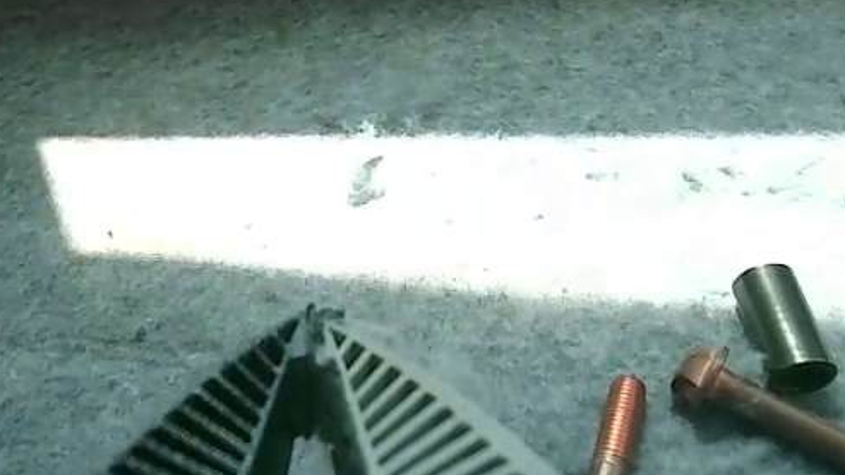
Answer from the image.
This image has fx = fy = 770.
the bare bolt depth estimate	21.3 centimeters
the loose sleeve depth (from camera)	21.7 centimeters
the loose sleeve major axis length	3.8 centimeters
